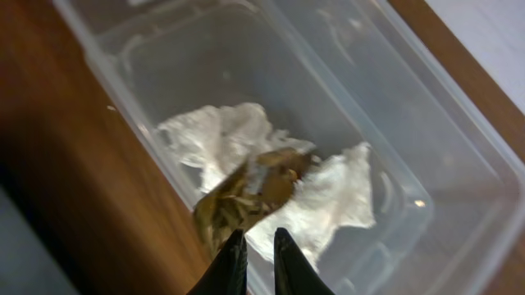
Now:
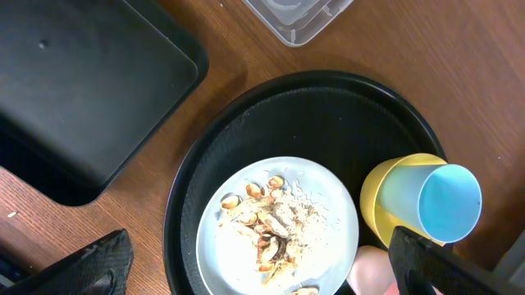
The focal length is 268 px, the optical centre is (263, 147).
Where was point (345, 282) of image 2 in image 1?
out of view
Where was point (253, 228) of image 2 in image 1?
out of view
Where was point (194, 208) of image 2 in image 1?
out of view
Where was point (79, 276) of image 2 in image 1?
on the gripper
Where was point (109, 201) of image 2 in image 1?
out of view
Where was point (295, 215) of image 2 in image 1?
out of view
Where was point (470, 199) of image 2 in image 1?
out of view
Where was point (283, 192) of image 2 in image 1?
out of view
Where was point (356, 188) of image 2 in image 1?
out of view
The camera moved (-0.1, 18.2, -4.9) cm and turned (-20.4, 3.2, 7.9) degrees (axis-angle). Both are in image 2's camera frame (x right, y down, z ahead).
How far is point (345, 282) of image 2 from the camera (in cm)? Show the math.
Match in image 1: out of view, so can't triangulate
Depth ≈ 33.7 cm
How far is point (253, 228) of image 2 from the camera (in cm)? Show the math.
Match in image 1: out of view, so can't triangulate
Depth ≈ 29.6 cm
